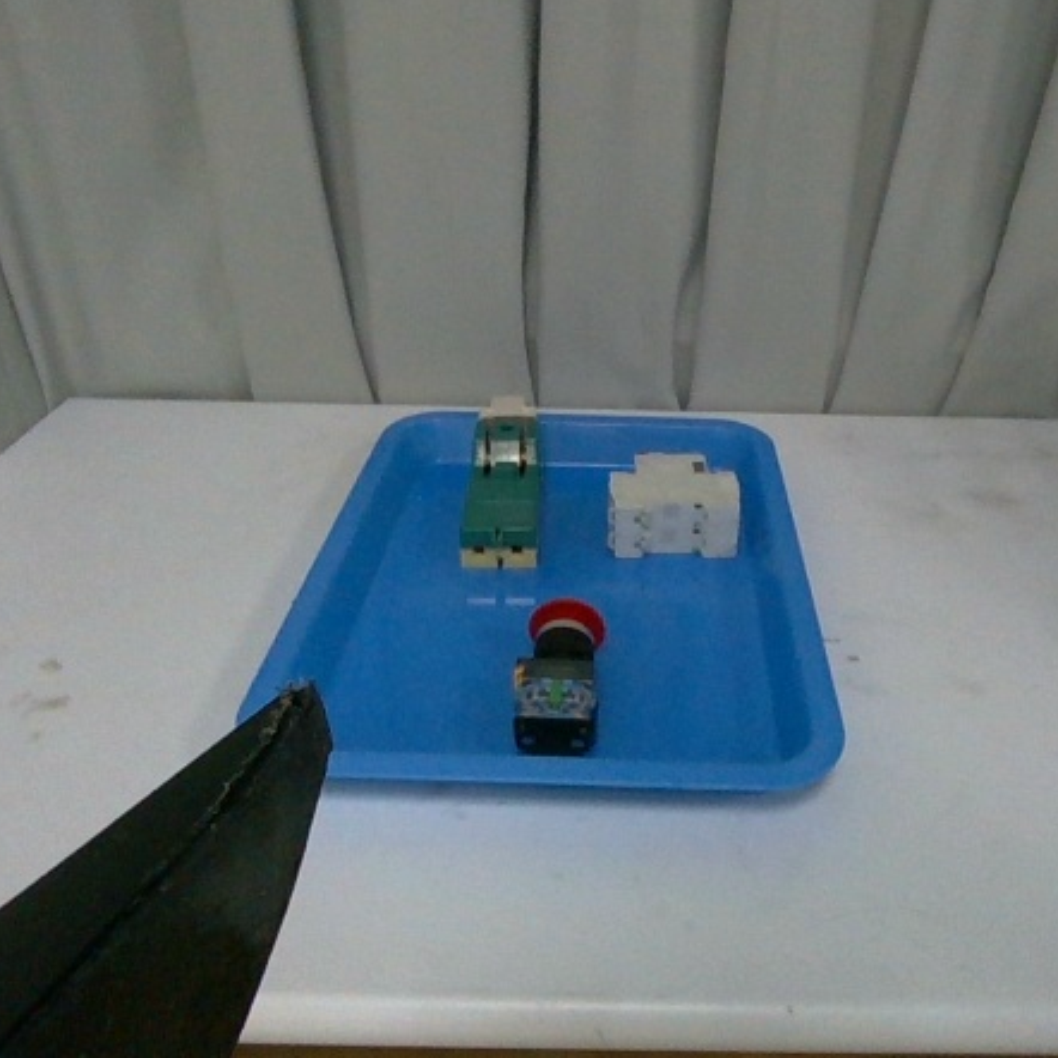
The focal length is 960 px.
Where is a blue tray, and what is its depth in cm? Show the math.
Location: (716, 692)
Opposite edges: (301, 593), (813, 607)
Apparent span = sqrt((813 - 301)^2 + (607 - 593)^2) = 512 px
Real span: about 26.1 cm
Depth = focal length * real span / apparent span = 960 * 26.1 / 512 = 48.9 cm
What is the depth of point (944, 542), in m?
0.597
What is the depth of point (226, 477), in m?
0.658
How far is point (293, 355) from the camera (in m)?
0.694
